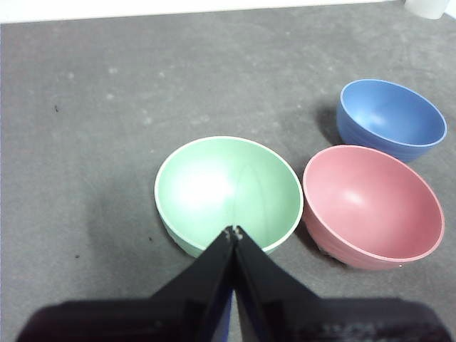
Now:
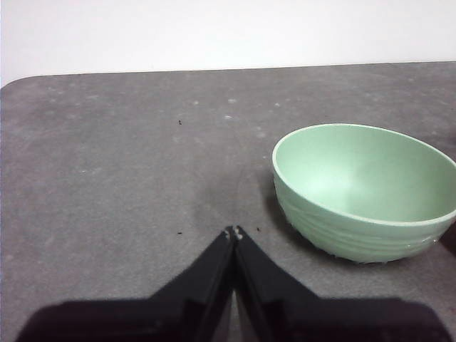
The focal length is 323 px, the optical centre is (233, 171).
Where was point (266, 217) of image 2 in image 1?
[156, 224]
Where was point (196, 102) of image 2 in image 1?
[71, 76]
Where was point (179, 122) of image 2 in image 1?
[56, 109]
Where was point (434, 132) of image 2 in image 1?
[299, 106]
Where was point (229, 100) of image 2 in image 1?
[109, 70]
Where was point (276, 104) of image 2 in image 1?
[161, 74]
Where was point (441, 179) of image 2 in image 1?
[287, 188]
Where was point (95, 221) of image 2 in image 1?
out of view
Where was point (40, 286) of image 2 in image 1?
out of view
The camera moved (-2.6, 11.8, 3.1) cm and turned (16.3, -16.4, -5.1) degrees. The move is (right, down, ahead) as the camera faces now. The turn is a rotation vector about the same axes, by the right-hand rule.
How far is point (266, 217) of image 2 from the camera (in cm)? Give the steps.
Same point in image 1: (156, 224)
Lens distortion: small
Without the rotation = (156, 224) rotated by (-16.3, 16.4, 5.1) degrees = (239, 320)
Shift in y = 320 − 217 = 103 px
Pixels from centre = 320 − 171 = 149 px
Depth = (focal length × move down − pixels from centre × move ahead) / shift = (323 × 11.8 − 149 × 3.1) / 103 = (3811.4 − 461.9) / 103 = 3349.5 / 103 = 32.5 cm
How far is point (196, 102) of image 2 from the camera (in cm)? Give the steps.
Same point in image 1: (71, 76)
Lens distortion: small
Without the rotation = (71, 76) rotated by (-16.3, 16.4, 5.1) degrees = (183, 167)
Shift in y = 167 − 102 = 65 px
Pixels from centre = 167 − 171 = -4 px
Depth = (focal length × move down − pixels from centre × move ahead) / shift = (323 × 11.8 − (-4) × 3.1) / 65 = (3811.4 − (-12.4)) / 65 = 3823.8 / 65 = 58.8 cm
